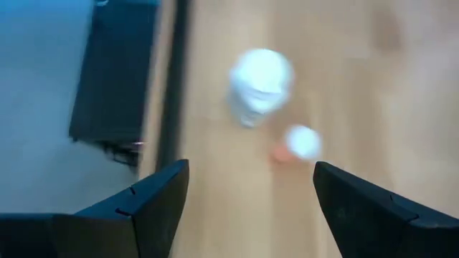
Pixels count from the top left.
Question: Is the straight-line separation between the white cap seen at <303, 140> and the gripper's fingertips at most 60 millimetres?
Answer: No.

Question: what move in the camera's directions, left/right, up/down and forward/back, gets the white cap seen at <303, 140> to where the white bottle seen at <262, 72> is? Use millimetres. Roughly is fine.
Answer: Left: 37 millimetres, up: 55 millimetres, back: 11 millimetres.

